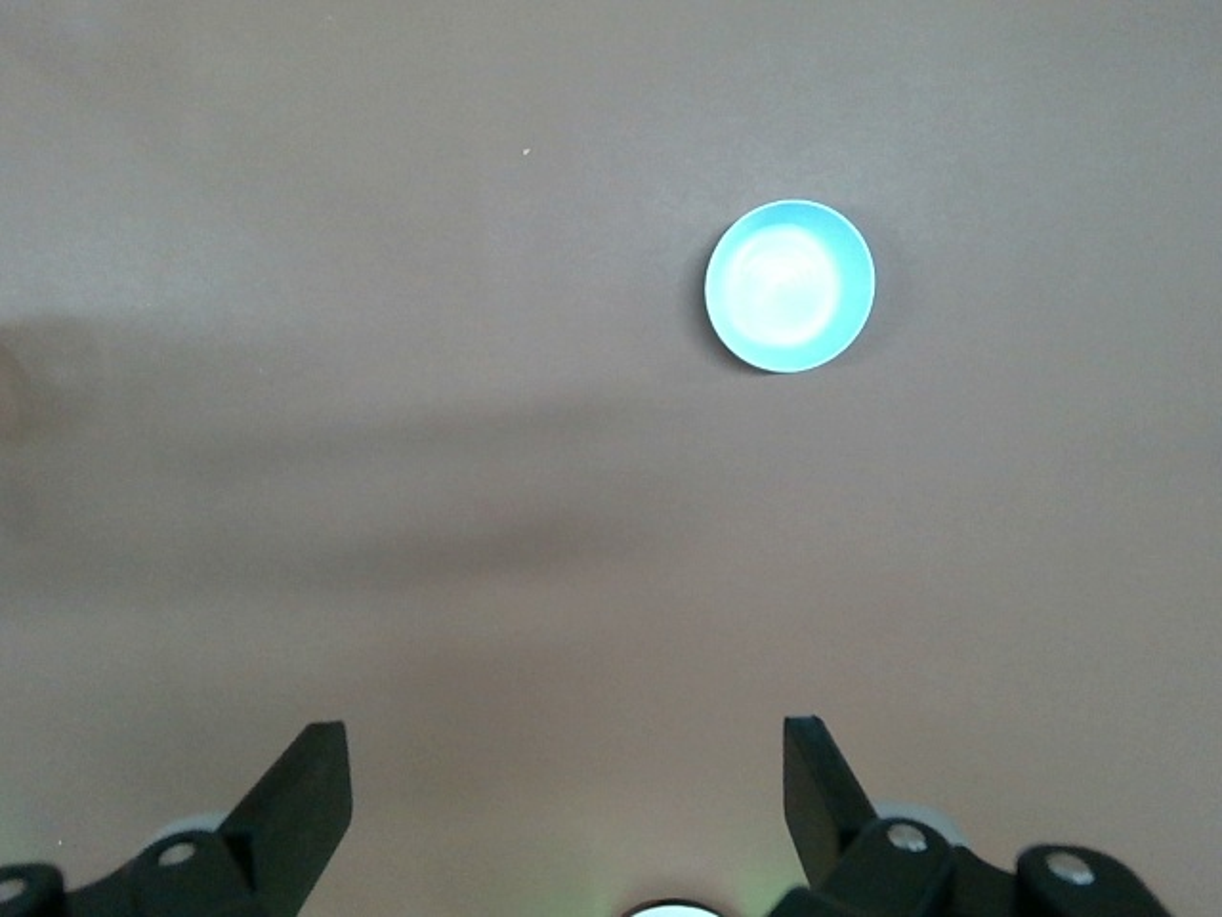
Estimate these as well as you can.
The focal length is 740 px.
Test: the blue bowl width greater than 80 millimetres? Return a boolean.
Answer:
True
